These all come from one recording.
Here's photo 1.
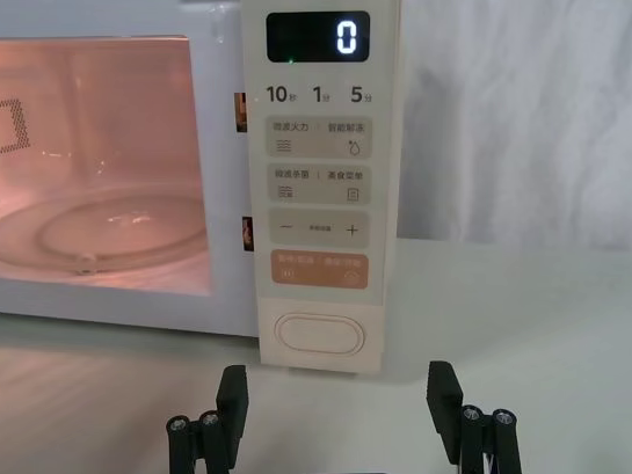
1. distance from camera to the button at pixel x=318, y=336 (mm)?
294
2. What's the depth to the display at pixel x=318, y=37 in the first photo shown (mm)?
227
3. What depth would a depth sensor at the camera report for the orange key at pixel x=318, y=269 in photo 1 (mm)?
275
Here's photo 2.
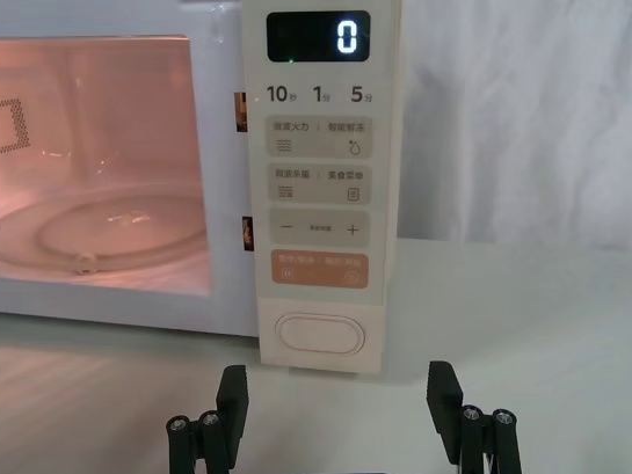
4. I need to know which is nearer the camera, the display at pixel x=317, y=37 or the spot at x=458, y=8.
display at pixel x=317, y=37
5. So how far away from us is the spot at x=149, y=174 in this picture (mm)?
586
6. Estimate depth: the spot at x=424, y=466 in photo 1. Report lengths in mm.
252
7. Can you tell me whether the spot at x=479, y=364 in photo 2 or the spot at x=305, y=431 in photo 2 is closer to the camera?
spot at x=305, y=431 in photo 2
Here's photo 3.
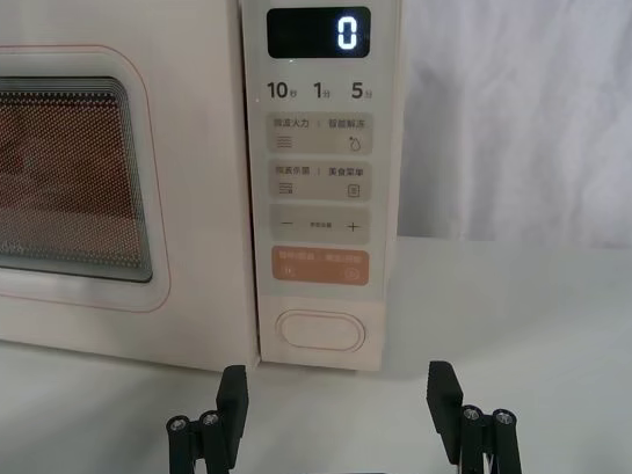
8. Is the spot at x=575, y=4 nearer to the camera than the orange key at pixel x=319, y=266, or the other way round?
orange key at pixel x=319, y=266
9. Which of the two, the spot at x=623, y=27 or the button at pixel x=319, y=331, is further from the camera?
spot at x=623, y=27
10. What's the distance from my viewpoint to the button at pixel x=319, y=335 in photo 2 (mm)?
294
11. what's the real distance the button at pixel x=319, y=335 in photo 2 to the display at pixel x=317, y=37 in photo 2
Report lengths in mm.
176
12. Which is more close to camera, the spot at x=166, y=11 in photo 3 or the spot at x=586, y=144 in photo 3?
spot at x=166, y=11 in photo 3
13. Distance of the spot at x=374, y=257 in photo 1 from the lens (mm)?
267
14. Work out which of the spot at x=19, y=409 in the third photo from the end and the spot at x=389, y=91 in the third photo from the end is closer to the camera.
spot at x=389, y=91 in the third photo from the end
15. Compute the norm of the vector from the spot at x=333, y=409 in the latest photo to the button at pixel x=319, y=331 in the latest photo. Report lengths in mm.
50
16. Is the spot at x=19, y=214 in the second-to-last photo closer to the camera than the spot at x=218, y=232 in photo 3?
No
